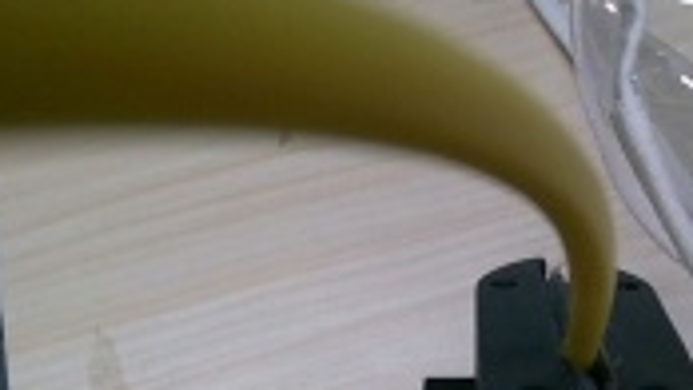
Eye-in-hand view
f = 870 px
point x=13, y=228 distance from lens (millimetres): 334
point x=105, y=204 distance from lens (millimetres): 335
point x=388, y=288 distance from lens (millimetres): 296
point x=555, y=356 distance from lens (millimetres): 90
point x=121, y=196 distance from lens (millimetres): 337
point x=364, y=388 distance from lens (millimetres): 275
